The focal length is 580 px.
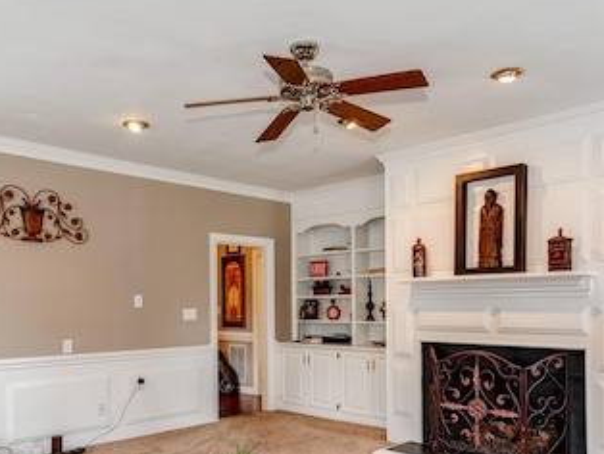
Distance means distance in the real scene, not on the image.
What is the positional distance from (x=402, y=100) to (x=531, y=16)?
1.15m

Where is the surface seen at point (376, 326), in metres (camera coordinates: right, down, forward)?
(0.82, 1.10, 6.19)

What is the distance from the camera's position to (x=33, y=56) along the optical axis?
3305mm

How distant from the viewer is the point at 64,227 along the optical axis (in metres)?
5.07

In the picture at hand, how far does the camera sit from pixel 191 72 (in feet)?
11.4

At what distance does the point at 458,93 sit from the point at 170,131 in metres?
2.16

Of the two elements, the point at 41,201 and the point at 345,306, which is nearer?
the point at 41,201

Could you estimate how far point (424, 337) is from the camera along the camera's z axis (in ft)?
15.4

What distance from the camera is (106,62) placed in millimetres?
3364

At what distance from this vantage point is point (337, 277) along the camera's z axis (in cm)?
645

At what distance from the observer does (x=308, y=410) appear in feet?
20.4

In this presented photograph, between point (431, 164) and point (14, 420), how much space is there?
13.1ft

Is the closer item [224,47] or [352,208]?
[224,47]

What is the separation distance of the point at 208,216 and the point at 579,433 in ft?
13.3

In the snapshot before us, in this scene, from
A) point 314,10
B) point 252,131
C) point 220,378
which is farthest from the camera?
point 220,378

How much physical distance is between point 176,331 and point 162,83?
2.84 metres

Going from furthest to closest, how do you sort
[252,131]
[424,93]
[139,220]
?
[139,220]
[252,131]
[424,93]

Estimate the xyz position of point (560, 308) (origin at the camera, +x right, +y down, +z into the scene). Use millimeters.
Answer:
(1847, 591, 3982)

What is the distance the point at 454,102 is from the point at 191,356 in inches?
140

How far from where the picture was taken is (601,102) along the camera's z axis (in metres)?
3.88

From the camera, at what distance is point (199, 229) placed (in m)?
6.03

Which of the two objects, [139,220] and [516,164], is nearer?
[516,164]

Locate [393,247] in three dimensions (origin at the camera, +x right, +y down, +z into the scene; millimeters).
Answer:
(806, 199, 5036)
